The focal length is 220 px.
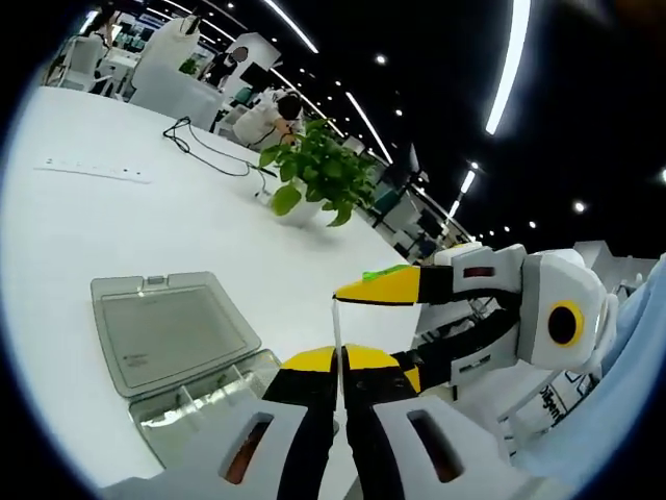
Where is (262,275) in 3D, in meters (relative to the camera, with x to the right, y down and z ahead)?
(-0.134, 0.048, 0.372)

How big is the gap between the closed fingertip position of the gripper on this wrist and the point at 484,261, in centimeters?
10.1

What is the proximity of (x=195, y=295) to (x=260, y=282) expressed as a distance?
5.86 inches

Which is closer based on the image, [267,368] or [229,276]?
[267,368]

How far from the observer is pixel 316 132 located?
58.0 centimetres

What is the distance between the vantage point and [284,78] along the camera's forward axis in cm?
447.9

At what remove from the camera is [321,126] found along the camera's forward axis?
586mm

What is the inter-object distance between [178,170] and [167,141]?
0.656ft

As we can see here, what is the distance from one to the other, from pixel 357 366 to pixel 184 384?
0.481 ft

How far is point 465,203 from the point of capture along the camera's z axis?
490.0 cm

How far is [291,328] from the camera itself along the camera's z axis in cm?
31.9

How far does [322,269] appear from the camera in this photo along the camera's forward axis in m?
0.559

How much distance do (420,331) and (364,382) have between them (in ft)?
4.116

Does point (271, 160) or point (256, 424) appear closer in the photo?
point (256, 424)

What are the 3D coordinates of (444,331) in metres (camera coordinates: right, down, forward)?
(1.373, 1.071, 2.444)

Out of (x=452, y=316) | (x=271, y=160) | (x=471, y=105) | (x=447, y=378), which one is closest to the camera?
(x=447, y=378)

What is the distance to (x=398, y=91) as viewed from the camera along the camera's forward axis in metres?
3.323

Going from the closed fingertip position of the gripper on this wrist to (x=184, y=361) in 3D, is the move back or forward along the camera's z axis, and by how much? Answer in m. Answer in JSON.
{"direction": "forward", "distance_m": 0.023}

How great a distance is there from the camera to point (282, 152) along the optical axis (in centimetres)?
55.6

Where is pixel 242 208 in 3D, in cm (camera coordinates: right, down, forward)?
(-23.8, -9.9, 50.8)

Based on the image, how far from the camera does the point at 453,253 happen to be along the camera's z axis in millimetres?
120

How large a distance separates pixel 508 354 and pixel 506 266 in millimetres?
66

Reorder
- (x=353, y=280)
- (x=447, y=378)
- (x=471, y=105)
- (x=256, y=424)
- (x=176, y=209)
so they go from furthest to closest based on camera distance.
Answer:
(x=471, y=105) → (x=353, y=280) → (x=176, y=209) → (x=447, y=378) → (x=256, y=424)

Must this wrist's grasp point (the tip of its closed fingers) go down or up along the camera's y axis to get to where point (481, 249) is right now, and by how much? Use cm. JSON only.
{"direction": "up", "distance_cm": 5.8}

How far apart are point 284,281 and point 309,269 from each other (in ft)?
0.377

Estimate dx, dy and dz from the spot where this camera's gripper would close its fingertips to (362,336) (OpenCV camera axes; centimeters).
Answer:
(4.8, 12.7, 31.6)

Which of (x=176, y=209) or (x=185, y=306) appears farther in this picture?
(x=176, y=209)
